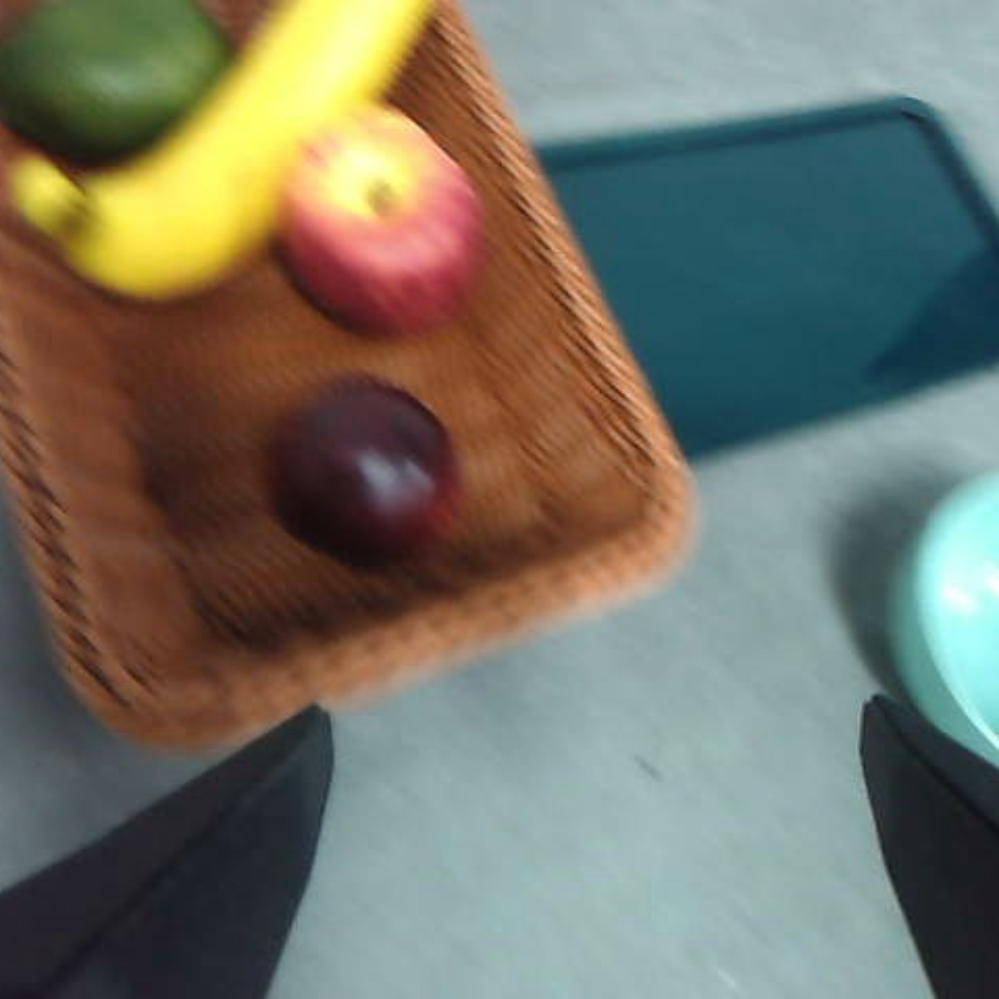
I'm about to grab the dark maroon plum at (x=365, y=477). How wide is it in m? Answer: 0.059 meters.
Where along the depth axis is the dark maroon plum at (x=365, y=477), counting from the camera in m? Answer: 0.289 meters.
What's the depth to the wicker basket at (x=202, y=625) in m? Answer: 0.309 meters.
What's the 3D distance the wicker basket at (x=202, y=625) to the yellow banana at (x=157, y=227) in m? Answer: 0.129 meters.
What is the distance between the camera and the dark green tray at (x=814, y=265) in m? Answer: 0.464 meters.
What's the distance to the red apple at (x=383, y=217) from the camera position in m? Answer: 0.316 meters.
